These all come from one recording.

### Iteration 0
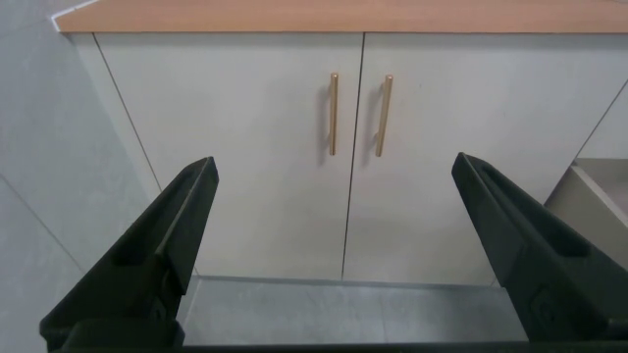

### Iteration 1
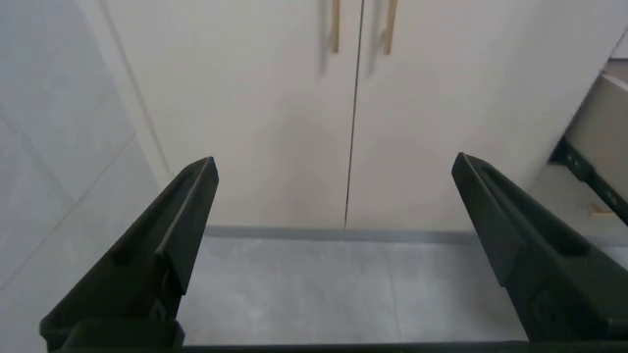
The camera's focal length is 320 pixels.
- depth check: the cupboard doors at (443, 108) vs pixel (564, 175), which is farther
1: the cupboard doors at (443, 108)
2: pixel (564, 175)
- 2
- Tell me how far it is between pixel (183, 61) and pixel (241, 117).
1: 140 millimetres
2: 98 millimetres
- 1
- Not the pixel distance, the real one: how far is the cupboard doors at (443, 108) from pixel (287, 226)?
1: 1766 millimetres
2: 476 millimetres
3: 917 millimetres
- 2
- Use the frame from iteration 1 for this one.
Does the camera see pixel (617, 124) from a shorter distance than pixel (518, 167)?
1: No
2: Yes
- 2
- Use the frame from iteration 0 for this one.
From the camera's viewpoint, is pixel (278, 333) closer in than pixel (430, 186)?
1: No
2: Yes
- 1
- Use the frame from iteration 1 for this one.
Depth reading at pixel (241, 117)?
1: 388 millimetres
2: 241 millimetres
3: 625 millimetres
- 3
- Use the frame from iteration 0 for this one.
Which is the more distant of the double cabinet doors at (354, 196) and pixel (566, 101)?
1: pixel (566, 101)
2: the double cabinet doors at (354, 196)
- 2
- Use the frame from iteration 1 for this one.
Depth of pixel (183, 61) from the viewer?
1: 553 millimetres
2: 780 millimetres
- 1
